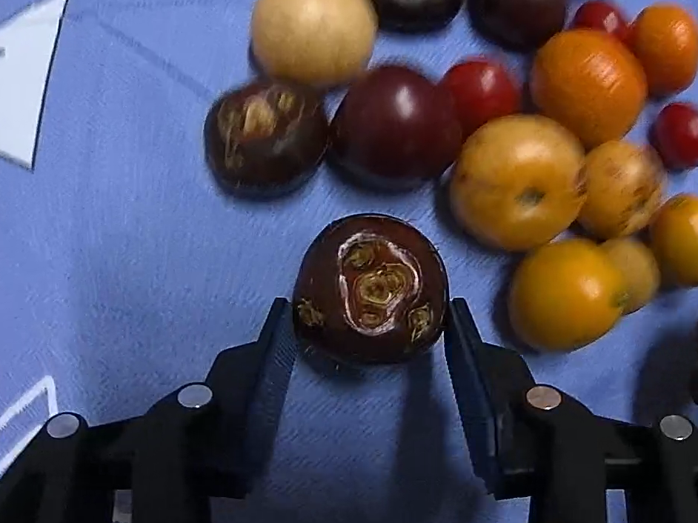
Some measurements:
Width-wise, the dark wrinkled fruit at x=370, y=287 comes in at 4.0 cm.
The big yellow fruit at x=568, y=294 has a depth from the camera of 12.4 cm.
